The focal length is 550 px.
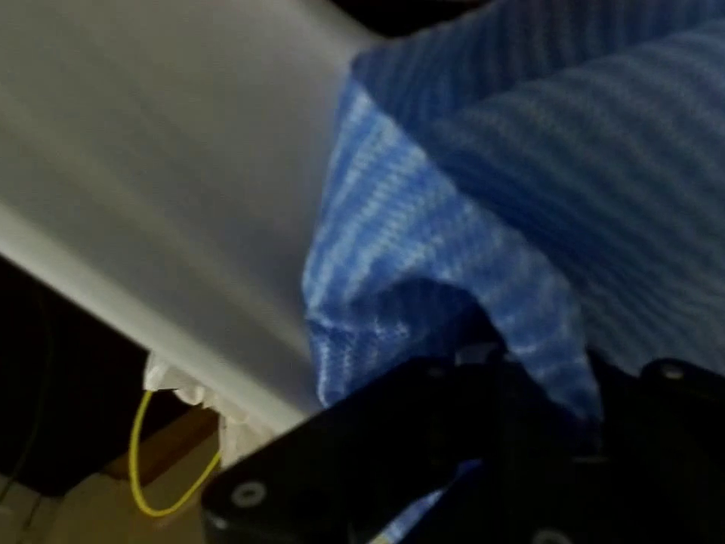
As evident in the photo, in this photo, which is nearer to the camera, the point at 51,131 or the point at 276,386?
the point at 51,131

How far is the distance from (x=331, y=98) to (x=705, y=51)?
3.21 inches

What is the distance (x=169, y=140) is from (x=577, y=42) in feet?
0.303

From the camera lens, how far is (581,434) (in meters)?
0.104

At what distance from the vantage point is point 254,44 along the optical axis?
0.123 meters

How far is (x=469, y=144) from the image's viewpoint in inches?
4.53

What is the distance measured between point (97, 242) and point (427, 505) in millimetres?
91

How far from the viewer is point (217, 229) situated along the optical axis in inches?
5.48

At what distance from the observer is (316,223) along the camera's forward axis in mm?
143

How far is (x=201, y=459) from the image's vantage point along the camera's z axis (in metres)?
1.325

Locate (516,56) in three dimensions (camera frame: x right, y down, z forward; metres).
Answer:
(0.033, -0.046, 0.117)

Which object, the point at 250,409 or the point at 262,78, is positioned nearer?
the point at 262,78

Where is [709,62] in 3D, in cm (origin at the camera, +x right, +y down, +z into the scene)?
(7.3, -4.4, 11.1)

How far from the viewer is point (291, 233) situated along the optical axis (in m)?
0.144

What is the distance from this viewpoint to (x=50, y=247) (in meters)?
0.121

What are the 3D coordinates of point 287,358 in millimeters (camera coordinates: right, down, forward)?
(-20, 23, 149)

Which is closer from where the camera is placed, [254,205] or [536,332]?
[536,332]

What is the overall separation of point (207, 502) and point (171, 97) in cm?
8.5

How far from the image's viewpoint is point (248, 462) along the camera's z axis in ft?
0.309

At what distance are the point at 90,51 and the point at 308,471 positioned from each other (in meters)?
0.095
